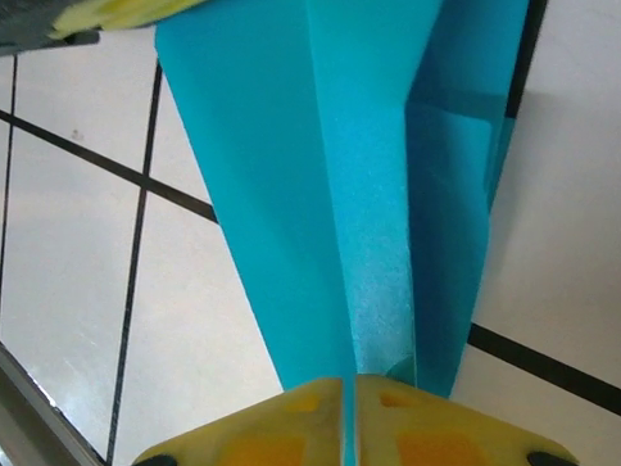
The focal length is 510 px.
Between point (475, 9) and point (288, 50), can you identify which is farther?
point (288, 50)

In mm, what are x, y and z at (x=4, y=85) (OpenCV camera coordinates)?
(-127, -61, 214)

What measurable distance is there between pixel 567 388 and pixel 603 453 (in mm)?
11

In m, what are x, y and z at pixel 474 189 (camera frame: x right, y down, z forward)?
(0.026, -0.007, 0.080)

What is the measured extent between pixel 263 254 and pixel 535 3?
0.072 meters

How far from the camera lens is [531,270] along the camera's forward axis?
0.081m

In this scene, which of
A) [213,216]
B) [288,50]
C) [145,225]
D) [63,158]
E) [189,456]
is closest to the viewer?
[189,456]

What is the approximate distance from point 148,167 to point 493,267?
104 millimetres

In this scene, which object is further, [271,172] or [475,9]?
[271,172]

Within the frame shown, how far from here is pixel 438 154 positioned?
0.080 metres

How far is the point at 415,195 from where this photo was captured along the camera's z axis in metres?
0.083

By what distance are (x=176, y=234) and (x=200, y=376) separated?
39 mm

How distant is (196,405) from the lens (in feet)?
0.467

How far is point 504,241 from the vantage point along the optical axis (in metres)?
0.083

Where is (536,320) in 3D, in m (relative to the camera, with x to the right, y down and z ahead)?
(0.037, 0.014, 0.081)

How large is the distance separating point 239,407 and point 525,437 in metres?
0.081

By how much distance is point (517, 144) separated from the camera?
0.265 feet

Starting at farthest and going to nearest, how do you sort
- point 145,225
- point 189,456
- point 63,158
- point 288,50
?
point 63,158, point 145,225, point 288,50, point 189,456

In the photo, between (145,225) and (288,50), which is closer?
(288,50)

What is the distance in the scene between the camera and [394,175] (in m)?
0.083

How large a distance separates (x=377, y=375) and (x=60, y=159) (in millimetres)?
149

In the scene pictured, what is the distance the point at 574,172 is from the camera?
0.076 m

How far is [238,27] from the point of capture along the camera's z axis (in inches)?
3.97
